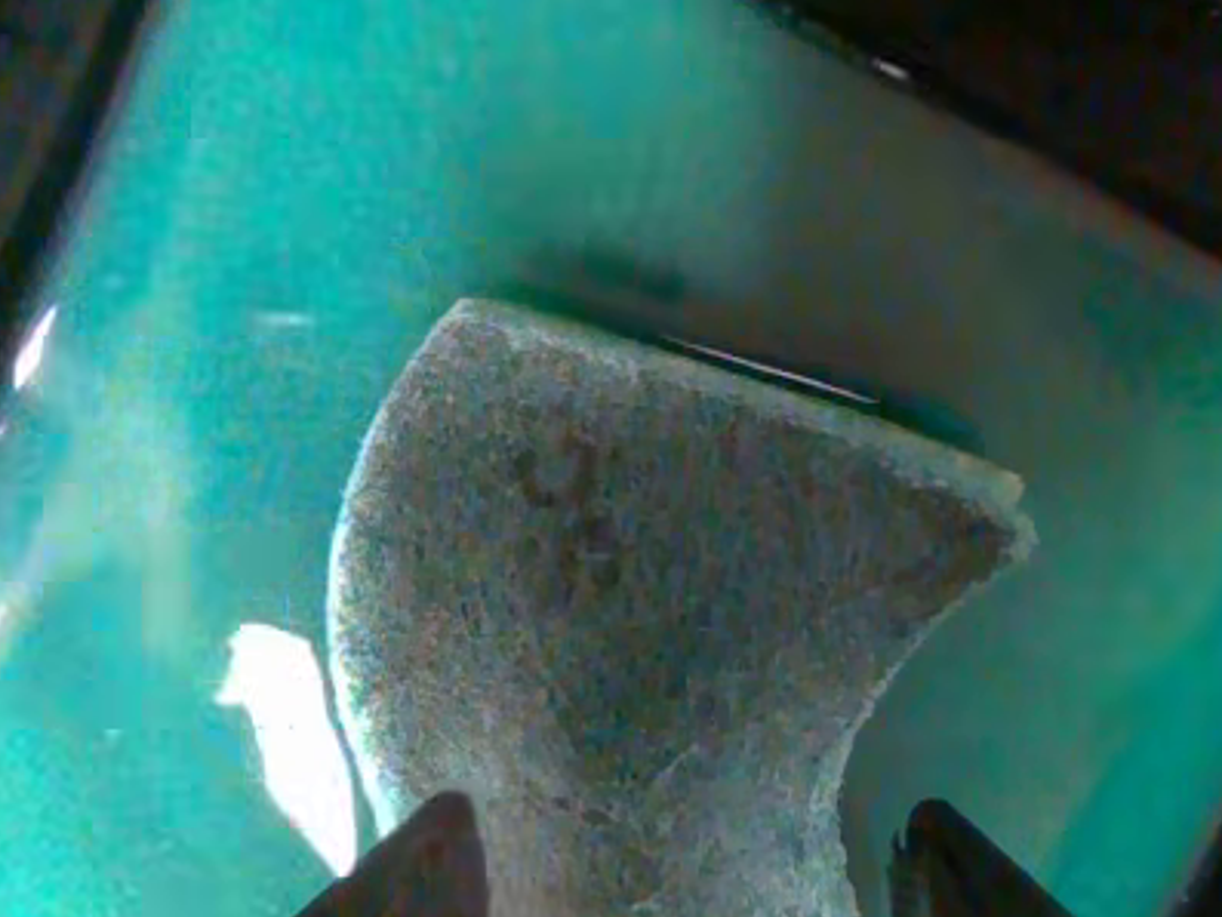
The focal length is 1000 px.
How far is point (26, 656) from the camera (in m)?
0.122
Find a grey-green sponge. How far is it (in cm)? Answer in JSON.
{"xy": [657, 586], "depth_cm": 11.7}
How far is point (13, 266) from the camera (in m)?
0.112
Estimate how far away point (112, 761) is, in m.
0.126
